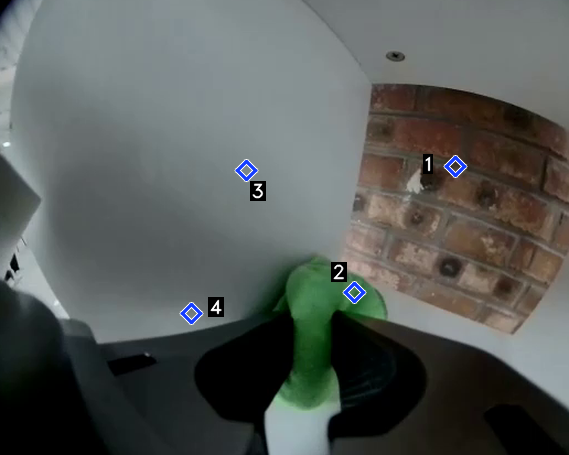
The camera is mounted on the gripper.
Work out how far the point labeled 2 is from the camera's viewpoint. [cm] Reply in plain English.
Depth: 10 centimetres.
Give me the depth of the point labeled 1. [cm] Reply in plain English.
14 centimetres or so.
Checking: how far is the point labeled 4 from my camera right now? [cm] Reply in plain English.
7 centimetres or so.
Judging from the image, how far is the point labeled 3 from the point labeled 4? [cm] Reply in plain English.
Somewhere around 7 centimetres.
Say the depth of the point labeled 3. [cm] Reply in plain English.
That's 7 centimetres.
